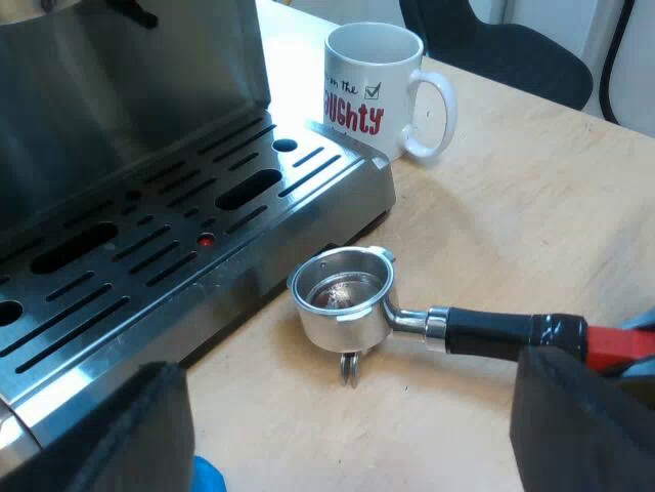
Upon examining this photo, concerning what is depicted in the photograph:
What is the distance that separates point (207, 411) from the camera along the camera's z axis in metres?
0.360

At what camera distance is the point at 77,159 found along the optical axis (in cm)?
39.5

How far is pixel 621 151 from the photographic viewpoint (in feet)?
1.914

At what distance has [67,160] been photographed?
0.390 metres

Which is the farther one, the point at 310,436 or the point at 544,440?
the point at 310,436

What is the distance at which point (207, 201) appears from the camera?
1.348ft

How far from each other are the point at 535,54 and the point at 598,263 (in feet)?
2.712

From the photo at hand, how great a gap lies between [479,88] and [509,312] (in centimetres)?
32.3

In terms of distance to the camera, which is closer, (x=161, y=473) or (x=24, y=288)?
(x=161, y=473)

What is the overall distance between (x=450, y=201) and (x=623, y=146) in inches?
7.82

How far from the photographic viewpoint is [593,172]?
55.6 centimetres

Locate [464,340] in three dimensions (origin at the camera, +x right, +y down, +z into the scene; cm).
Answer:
(7.0, 4.4, 34.1)

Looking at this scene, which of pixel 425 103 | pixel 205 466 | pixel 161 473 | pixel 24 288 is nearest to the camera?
pixel 161 473

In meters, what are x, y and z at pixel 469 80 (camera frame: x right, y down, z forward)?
(0.144, -0.196, 0.676)

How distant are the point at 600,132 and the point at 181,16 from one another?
408 mm

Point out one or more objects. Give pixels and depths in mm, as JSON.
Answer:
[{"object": "espresso machine", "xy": [123, 123], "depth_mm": 412}, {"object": "metal holder", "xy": [343, 297], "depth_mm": 377}, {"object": "bench", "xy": [512, 206], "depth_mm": 516}, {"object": "white mug", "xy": [373, 87], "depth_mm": 496}, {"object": "small red light", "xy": [206, 241], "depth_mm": 387}]

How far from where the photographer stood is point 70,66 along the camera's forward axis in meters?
0.363

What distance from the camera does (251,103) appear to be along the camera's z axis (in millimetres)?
503
